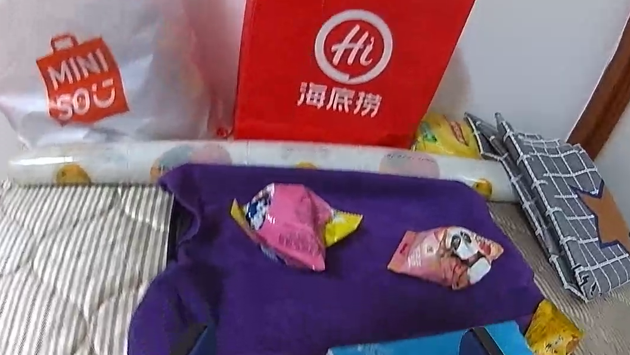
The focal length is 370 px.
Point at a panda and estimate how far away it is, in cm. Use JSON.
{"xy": [445, 257], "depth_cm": 32.0}
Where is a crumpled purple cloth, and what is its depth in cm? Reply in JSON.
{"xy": [332, 299], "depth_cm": 30.2}
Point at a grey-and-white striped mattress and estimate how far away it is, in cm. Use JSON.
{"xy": [52, 305], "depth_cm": 22.2}
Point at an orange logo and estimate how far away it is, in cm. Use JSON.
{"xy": [85, 83], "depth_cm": 27.1}
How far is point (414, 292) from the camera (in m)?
0.328
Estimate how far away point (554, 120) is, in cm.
63.7
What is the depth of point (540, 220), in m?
0.440
